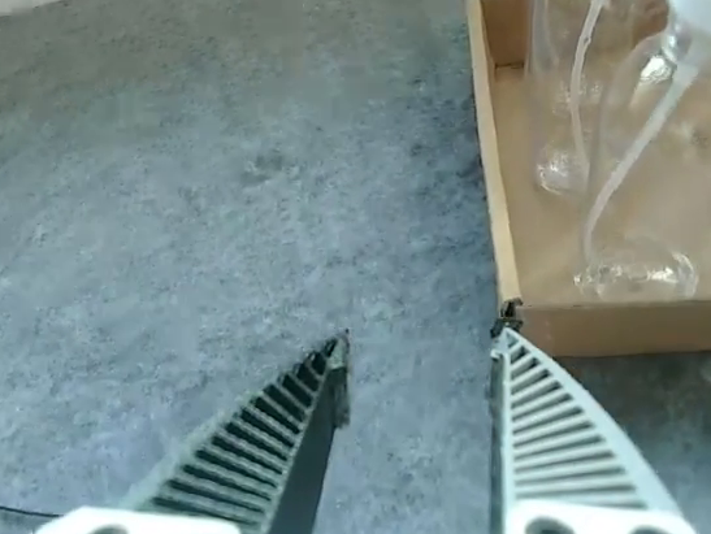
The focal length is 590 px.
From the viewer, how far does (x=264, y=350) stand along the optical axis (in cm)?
22.5

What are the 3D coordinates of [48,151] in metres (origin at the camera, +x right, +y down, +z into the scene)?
(-0.167, -0.063, 0.324)

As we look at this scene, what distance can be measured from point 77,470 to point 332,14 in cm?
26.0

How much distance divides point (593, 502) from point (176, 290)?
0.203 meters

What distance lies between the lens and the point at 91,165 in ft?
1.012

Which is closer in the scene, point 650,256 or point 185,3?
point 650,256

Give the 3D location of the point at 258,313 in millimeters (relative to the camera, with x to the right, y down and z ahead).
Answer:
(-39, 19, 235)

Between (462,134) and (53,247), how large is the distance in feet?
0.651

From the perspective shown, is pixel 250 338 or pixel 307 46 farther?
pixel 307 46

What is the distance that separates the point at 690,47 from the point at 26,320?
26.6 centimetres

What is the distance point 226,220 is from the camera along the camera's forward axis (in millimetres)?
266

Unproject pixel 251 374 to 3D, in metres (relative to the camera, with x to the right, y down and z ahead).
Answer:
(-0.039, 0.040, 0.221)

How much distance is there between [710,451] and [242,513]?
0.149 meters

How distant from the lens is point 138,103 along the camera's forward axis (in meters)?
0.328

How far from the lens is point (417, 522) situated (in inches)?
7.08

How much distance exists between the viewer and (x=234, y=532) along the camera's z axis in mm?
77

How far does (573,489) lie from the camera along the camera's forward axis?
0.278 feet

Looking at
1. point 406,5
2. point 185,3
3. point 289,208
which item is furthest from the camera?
point 185,3

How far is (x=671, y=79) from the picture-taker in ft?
0.424

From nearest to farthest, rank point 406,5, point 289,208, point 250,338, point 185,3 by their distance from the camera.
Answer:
point 250,338, point 289,208, point 406,5, point 185,3

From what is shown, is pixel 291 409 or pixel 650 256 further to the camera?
pixel 650 256

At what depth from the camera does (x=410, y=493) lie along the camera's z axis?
185 mm
